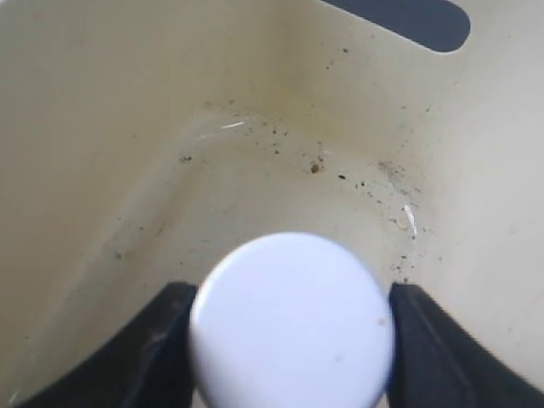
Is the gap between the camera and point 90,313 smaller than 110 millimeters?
No.

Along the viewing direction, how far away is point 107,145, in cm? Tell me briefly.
In this image, the depth of point 107,145 is roughly 24.2 centimeters.

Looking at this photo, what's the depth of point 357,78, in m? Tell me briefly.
From the lens, point 357,78 is about 0.265 meters away.

